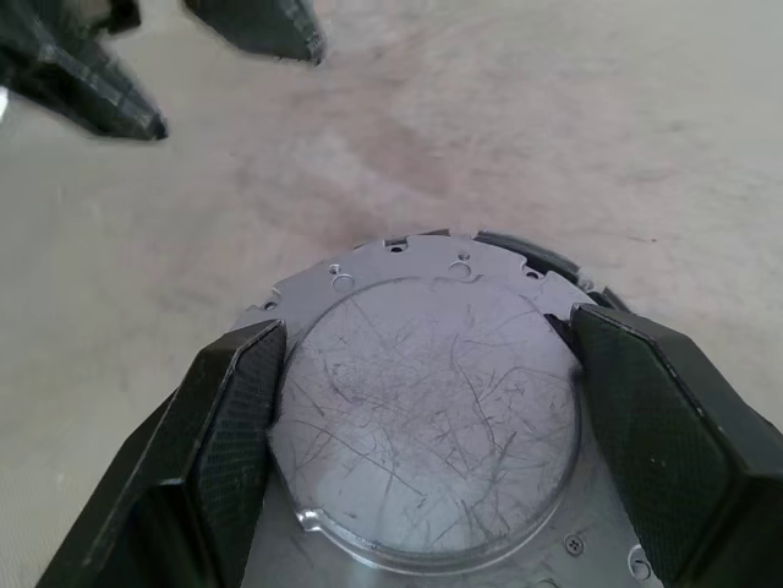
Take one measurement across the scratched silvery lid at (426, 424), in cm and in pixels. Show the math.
Actual size ≈ 5.4 cm
Edge pixels: (273, 428), (577, 422)
Size in pixels = √((577 - 273)² + (428 - 422)²) = 304 px
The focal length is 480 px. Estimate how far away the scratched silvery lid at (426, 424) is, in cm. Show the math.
Depth = focal length × actual size / size in pixels = 480 × 5.4 / 304 = 8.5 cm
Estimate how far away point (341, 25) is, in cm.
28.5
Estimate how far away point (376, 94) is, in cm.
23.4
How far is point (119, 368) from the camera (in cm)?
15.4
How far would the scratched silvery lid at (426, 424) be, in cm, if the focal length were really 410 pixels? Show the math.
Depth = focal length × actual size / size in pixels = 410 × 5.4 / 304 = 7.3 cm
